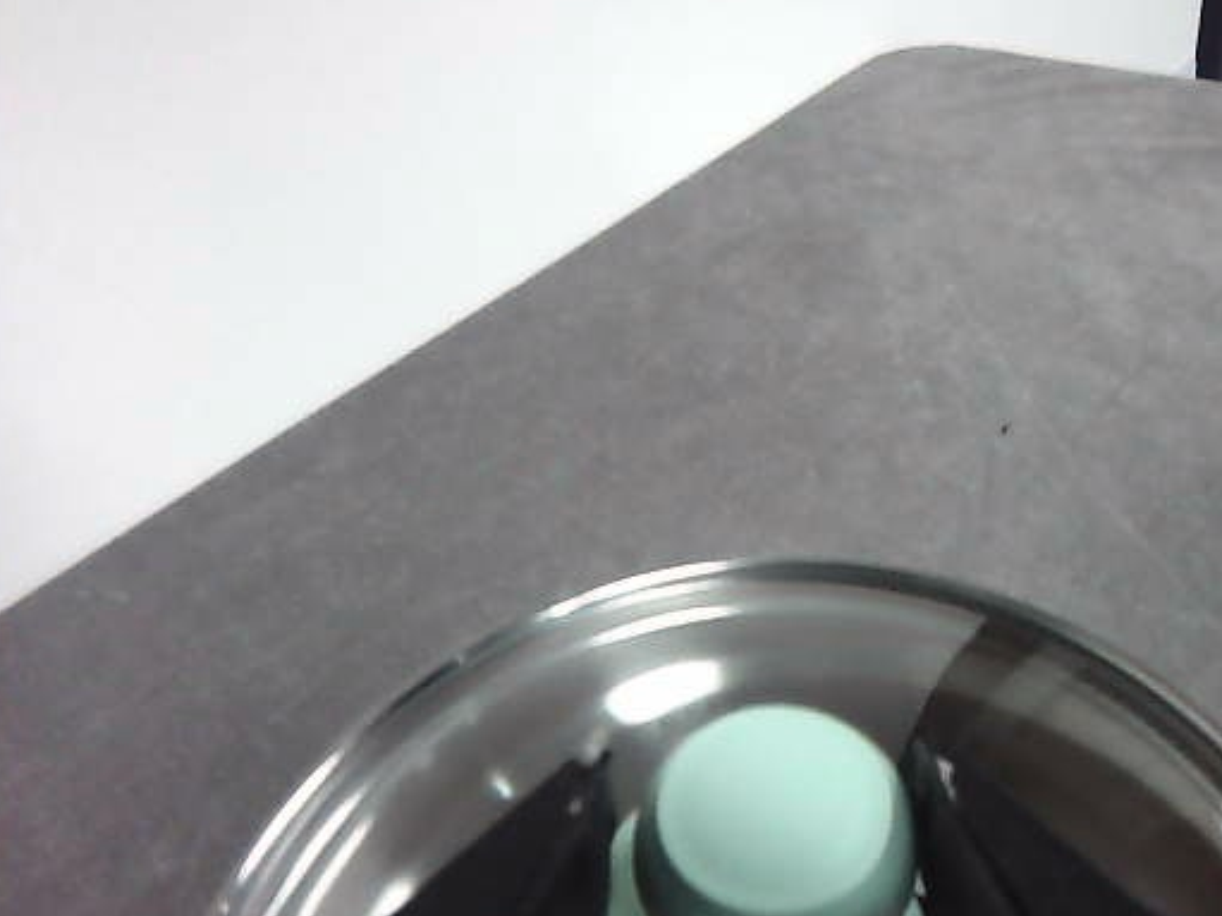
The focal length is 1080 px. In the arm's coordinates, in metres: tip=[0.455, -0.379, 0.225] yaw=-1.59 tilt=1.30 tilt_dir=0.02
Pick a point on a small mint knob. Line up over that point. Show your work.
Small mint knob: at (771, 838)
Where the gripper would land: (772, 776)
Error right in the image ≈ 0.000 m
Error up in the image ≈ -0.010 m
Image right, in the arm's axes = (cos(yaw), sin(yaw)) = (cos(-1.59), sin(-1.59)) = (-0.019, -1.000)
Image up, in the arm's axes = (-sin(yaw), cos(yaw)) = (1.000, -0.019)
Move = error right * image right + error up * image up = 0.000 * (-0.019, -1.000) + (-0.010) * (1.000, -0.019) = (-0.010, 0.000) m
Target = tip + move = (0.455, -0.379) + (-0.010, 0.000) = (0.445, -0.379) m
Length of the move = sqrt((-0.010)^2 + 0.000^2) = 0.010 m
Already lined up (within 0.02 m)? 0.010 < 0.02, so yes
